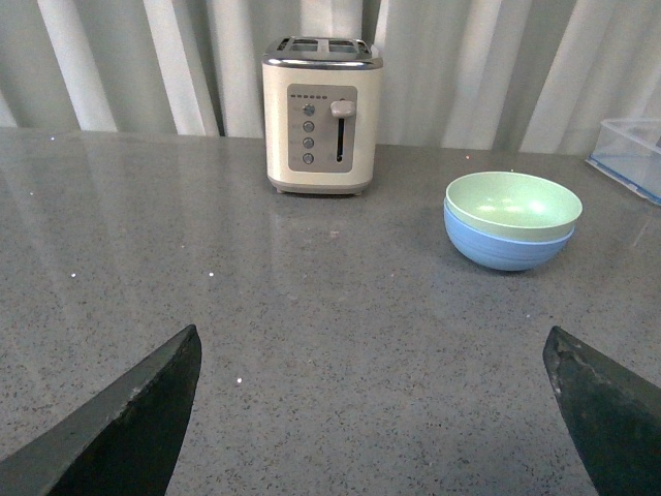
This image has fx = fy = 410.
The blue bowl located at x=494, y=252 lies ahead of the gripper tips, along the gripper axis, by 28.4 centimeters.
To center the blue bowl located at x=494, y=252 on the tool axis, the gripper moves 15.8 centimeters right and 13.8 centimeters down.
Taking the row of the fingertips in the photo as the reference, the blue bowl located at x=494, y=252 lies above it.
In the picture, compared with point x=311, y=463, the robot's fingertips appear higher.
